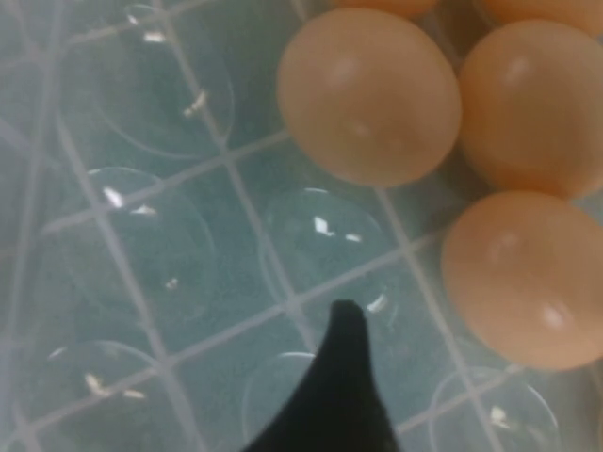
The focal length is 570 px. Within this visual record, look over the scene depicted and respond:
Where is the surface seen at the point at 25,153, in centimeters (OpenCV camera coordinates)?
(-7.7, -2.3, 16.5)

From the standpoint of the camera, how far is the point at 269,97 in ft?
0.579

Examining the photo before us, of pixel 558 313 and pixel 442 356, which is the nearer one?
pixel 558 313

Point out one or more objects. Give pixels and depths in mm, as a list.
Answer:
- box (142, 236): 167 mm

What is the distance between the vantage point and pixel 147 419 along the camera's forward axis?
0.163 m

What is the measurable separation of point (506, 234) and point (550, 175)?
2.0 cm

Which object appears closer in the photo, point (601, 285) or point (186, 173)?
point (601, 285)

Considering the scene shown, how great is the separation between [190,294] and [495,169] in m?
0.094

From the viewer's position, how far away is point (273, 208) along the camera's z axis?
0.571 ft

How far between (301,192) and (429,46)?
56 millimetres

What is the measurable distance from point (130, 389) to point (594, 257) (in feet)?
0.430

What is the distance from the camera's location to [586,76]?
0.149 meters

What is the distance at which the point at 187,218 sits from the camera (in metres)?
0.170

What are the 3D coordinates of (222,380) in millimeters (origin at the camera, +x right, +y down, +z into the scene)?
(-21, 44, 168)

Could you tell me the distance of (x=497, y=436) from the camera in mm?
179

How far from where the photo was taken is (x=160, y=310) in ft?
0.547

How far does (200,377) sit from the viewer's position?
0.547 ft
